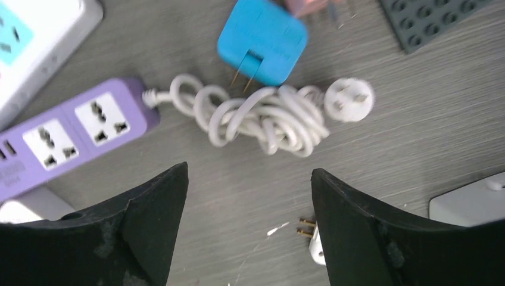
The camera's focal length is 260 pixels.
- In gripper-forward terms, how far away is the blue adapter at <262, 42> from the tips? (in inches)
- Around 4.5 inches forward.
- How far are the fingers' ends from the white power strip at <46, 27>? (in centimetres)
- About 18.5 centimetres.
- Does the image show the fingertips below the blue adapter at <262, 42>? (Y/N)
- Y.
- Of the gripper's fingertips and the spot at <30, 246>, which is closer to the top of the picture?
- The gripper's fingertips are closer to the top edge than the spot at <30, 246>.
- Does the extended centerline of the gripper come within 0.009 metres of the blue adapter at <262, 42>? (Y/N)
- N
